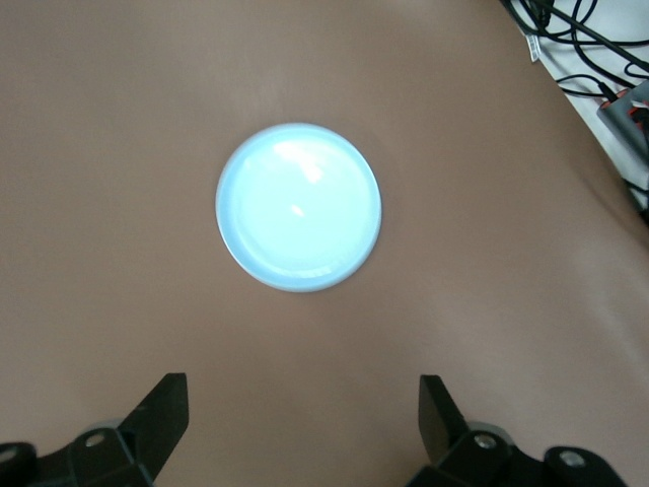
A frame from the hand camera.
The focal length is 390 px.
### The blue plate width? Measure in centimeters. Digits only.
18.8

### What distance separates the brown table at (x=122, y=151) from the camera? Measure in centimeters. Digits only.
45.7

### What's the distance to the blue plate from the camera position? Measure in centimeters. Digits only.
45.7

